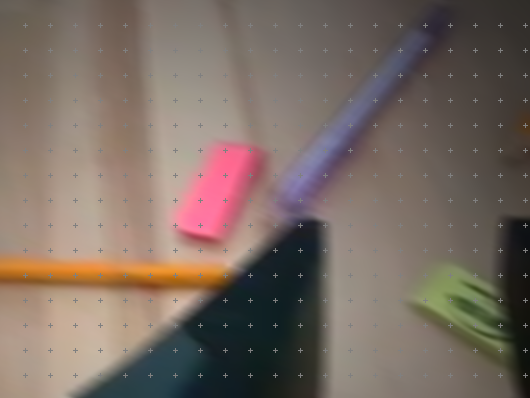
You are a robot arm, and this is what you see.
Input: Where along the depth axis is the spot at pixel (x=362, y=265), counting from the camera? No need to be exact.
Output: 31 centimetres.
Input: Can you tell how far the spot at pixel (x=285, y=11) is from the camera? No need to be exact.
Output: 40 centimetres.
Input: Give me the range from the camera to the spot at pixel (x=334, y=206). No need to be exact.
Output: 33 centimetres.
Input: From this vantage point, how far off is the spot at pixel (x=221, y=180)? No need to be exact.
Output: 34 centimetres.
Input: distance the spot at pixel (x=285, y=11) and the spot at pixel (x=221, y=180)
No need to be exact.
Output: 11 centimetres.
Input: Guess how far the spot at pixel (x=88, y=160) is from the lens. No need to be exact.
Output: 37 centimetres.
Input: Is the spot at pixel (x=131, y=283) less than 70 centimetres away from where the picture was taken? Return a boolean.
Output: True
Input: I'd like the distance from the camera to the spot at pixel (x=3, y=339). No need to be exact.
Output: 33 centimetres.
